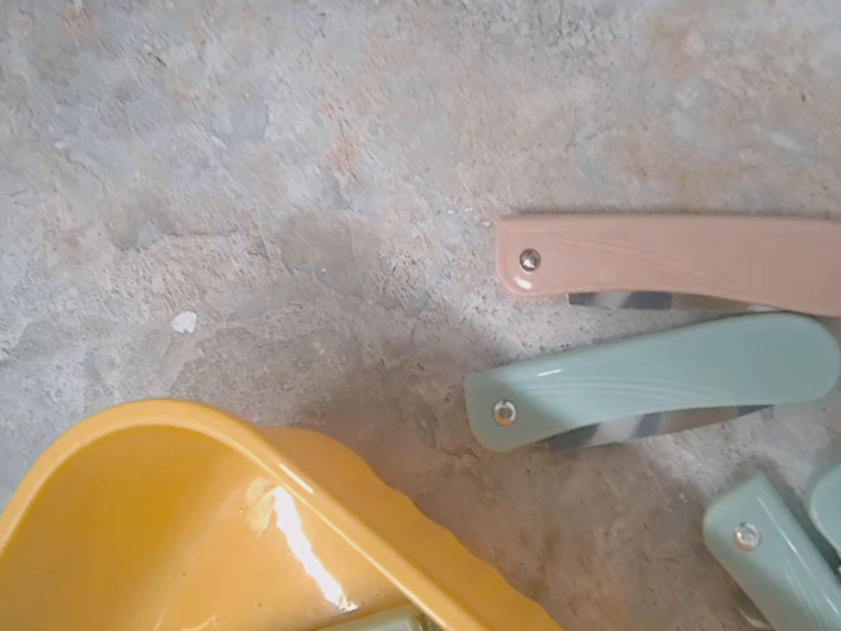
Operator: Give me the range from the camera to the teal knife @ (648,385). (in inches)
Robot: 7.8
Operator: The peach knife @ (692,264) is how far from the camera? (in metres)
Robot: 0.196
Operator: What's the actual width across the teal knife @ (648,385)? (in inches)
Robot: 1.0
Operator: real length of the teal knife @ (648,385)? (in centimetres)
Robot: 9.9
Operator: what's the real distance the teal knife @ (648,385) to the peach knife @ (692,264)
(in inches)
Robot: 1.3
